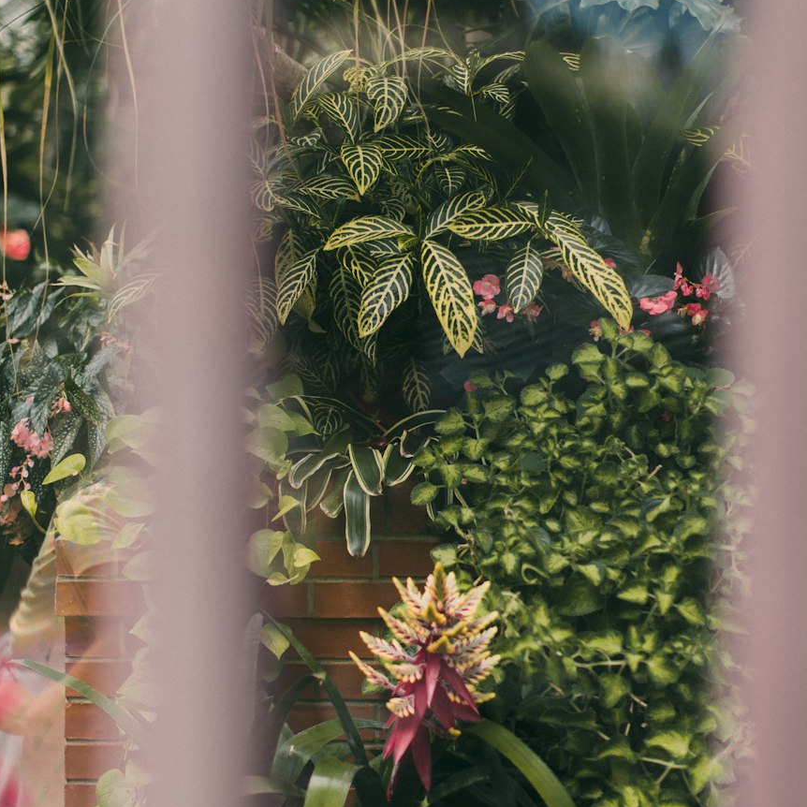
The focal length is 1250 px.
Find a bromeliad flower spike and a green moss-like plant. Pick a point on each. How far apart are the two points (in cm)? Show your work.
Bromeliad flower spike: pixel (431, 663), depth ≈ 182.9 cm
Green moss-like plant: pixel (605, 583), depth ≈ 191.4 cm
Gap in the image plane ≈ 29.2 cm
Depth gap = 191.4 - 182.9 = 8.5 cm
Total distance = √(gap in the image plane² + depth gap²) = √(29.2² + 8.5²) = 30.4 cm
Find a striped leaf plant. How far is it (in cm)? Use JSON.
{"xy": [397, 227], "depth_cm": 204.2}
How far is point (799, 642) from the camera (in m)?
1.055
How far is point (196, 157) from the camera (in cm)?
105.6
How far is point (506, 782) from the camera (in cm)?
194.1
